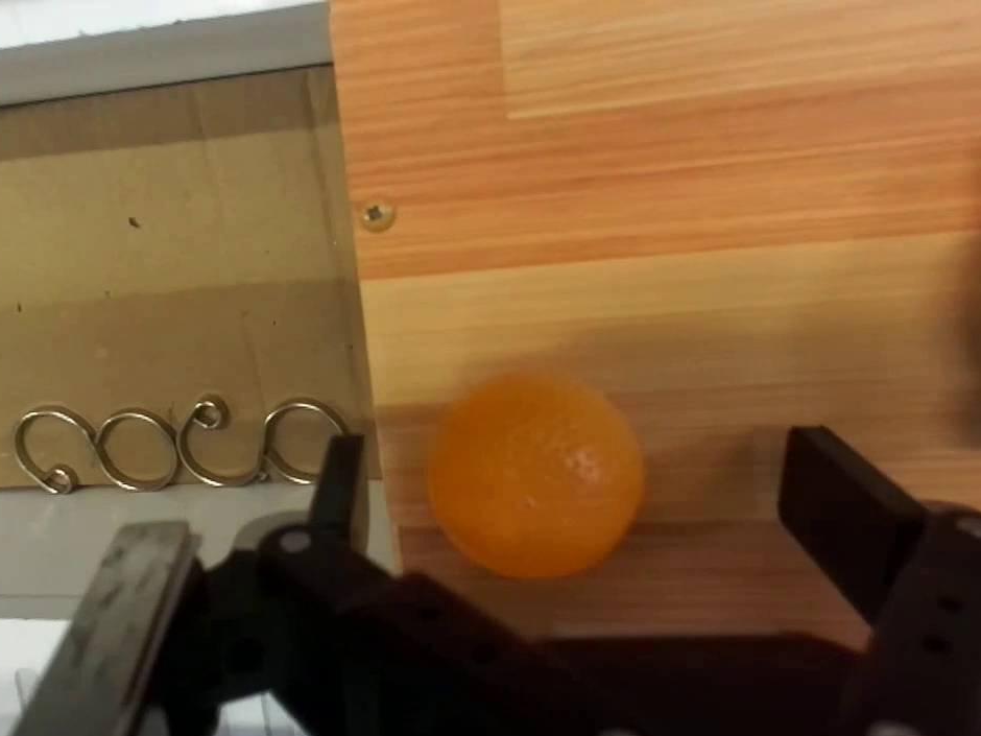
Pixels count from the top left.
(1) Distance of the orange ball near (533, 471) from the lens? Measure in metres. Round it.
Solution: Around 0.15m.
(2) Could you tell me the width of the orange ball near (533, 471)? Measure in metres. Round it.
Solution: That'd be about 0.04m.
